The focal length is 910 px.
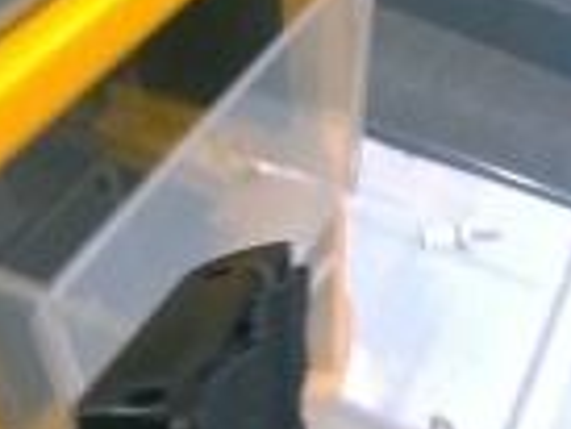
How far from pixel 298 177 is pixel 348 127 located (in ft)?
0.09

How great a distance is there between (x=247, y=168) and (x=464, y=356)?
7.87 inches

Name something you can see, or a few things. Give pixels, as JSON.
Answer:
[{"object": "small screw", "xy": [460, 231]}]

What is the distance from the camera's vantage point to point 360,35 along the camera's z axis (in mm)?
219

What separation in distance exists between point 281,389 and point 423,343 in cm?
28.2

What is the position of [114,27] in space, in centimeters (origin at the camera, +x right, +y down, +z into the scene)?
(-2.7, -3.1, 16.2)

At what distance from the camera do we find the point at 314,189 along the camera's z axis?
23.2 cm

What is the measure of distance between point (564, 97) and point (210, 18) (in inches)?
3.71

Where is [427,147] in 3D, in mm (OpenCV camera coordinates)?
(39, -18, 245)

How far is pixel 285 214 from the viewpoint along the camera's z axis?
21.8 centimetres

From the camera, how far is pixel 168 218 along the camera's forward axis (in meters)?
0.16

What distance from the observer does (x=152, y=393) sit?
0.07m

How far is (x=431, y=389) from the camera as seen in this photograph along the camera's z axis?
35.2 centimetres

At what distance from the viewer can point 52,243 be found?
25.4cm

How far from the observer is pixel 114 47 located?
164 millimetres
